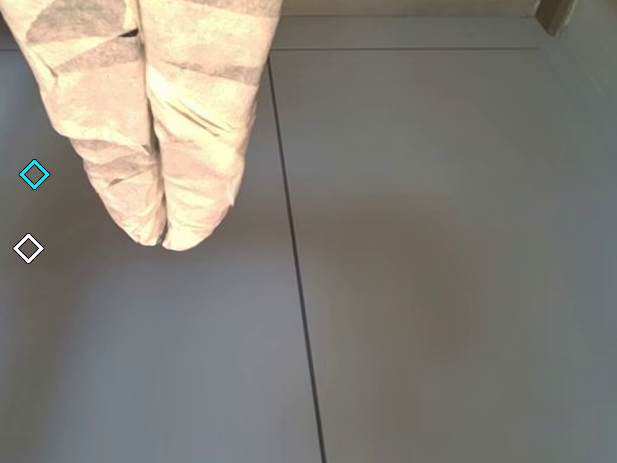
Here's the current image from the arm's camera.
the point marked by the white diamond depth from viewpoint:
75.4 centimetres.
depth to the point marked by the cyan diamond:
83.4 centimetres.
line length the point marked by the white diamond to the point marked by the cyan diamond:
12.6 centimetres.
